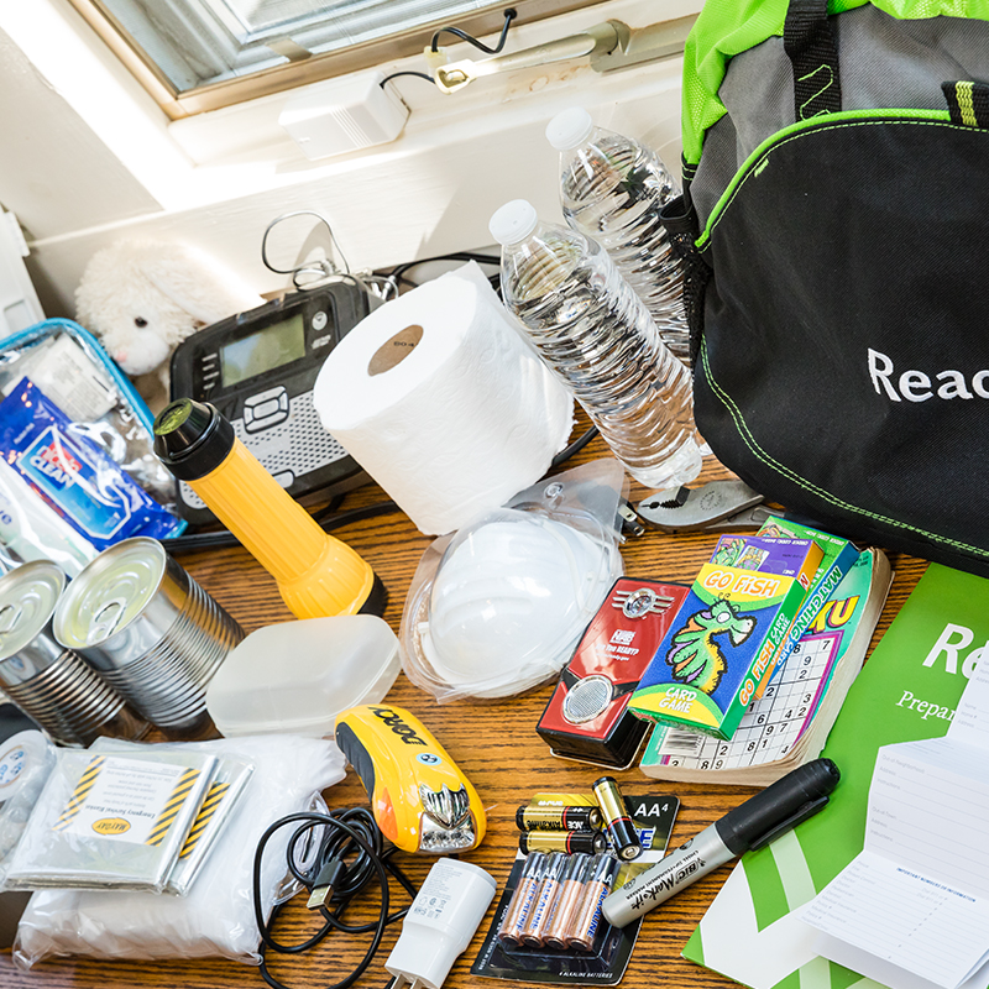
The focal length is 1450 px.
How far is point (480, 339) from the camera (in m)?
0.840
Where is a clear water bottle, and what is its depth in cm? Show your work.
Position in the image: (598, 345)
Edge pixels: (507, 204), (690, 479)
Size in pixels = √((690 - 507)² + (479 - 204)²) = 330 px
Real size ≈ 19.3 cm
Distance = focal length × real size / size in pixels = 1450 × 19.3 / 330 = 84.8 cm
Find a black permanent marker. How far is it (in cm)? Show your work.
Position in the image: (727, 838)
Edge pixels: (606, 917), (836, 769)
Size in pixels = √((836 - 606)² + (917 - 769)²) = 274 px
Real size ≈ 12.5 cm
Distance = focal length × real size / size in pixels = 1450 × 12.5 / 274 = 66.1 cm
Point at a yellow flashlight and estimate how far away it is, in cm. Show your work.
Position in the image: (263, 514)
Edge pixels: (162, 411), (375, 613)
Size in pixels = √((375 - 162)² + (613 - 411)²) = 294 px
Real size ≈ 17.6 cm
Distance = focal length × real size / size in pixels = 1450 × 17.6 / 294 = 86.8 cm
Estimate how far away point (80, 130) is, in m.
1.057
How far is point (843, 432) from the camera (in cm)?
69.4
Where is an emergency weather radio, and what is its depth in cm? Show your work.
Position in the image: (273, 385)
Edge pixels: (209, 521), (296, 293)
Size in pixels = √((296 - 209)² + (521 - 293)²) = 244 px
Real size ≈ 17.0 cm
Distance = focal length × real size / size in pixels = 1450 × 17.0 / 244 = 101.0 cm
